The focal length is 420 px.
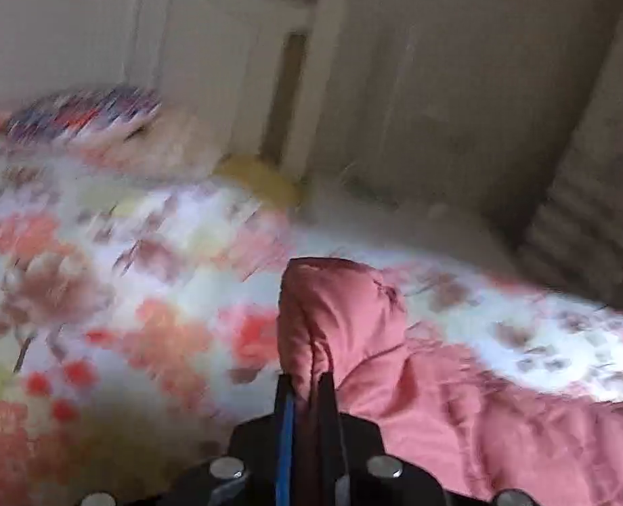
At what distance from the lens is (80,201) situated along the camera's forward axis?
0.29 metres

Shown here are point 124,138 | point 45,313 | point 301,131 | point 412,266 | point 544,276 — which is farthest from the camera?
point 301,131

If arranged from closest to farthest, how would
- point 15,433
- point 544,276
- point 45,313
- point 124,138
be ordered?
point 15,433 → point 45,313 → point 124,138 → point 544,276

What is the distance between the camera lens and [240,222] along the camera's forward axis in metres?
0.41

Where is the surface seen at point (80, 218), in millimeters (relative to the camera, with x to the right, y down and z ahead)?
(-173, -28, 280)

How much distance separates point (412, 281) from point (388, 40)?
0.77 m

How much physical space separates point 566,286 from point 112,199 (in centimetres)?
94.8

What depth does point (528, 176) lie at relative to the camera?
1.11 meters

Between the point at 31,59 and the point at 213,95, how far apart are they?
55.7 centimetres

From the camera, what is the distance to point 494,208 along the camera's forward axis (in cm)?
115.4

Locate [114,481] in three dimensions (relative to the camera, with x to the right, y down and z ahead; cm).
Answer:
(-9.5, 10.8, 16.2)

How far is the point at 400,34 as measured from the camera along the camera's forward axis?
928 mm

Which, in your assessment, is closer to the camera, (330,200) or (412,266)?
(412,266)

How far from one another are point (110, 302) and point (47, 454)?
11.1 centimetres

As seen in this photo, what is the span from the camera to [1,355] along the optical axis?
170 mm

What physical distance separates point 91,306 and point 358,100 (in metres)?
0.92

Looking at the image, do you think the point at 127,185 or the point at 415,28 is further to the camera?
the point at 415,28

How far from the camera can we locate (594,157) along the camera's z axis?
796mm

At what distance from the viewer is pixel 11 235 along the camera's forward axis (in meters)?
0.24

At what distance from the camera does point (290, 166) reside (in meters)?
1.06

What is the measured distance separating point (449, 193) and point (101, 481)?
3.700ft

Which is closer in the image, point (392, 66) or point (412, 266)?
point (412, 266)

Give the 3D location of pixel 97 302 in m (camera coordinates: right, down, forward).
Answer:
(-0.133, 0.029, 0.234)
